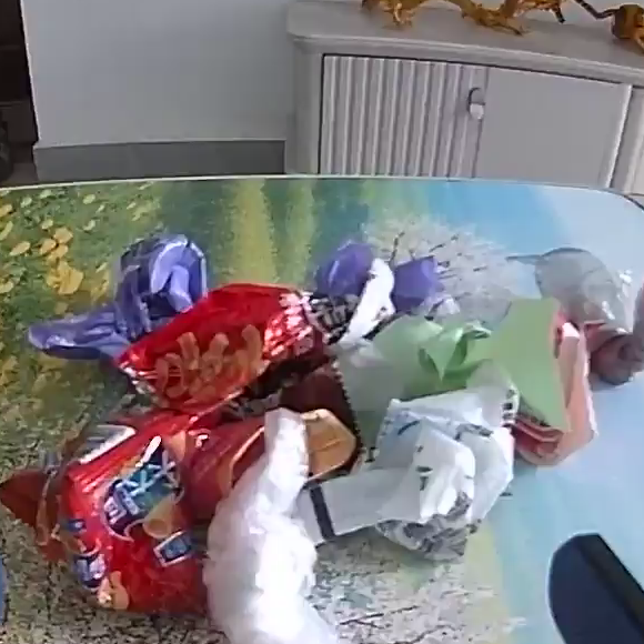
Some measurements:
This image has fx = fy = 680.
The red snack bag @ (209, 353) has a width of 4.0 cm.
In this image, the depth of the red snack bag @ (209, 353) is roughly 25.4 cm.
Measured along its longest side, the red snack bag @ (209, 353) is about 7.5 cm.
